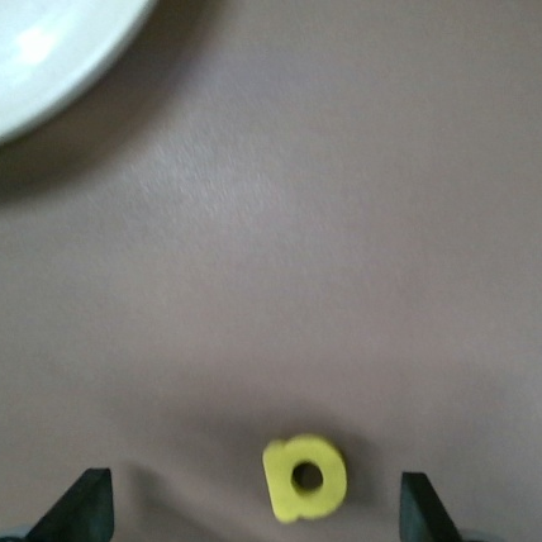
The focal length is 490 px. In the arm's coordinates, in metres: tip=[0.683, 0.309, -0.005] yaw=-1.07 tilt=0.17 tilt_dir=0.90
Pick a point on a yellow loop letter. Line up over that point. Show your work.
Yellow loop letter: pixel (304, 479)
Where the gripper would land: (260, 484)
Gap right in the picture ≈ 0.014 m
Gap up in the picture ≈ 0.003 m
Picture right, in the arm's axes = (cos(yaw), sin(yaw)) = (cos(-1.07), sin(-1.07)) = (0.480, -0.877)
Picture up, in the arm's axes = (-sin(yaw), cos(yaw)) = (0.877, 0.480)
Move = gap right × picture right + gap up × picture up = 0.014 × (0.480, -0.877) + 0.003 × (0.877, 0.480) = (0.009, -0.011) m
Goal = tip + move = (0.683, 0.309) + (0.009, -0.011) = (0.692, 0.298) m
Distance to move = √(0.009² + (-0.011)²) = 0.014 m
Already lined up (within 0.02 m)? 0.014 < 0.02, so yes
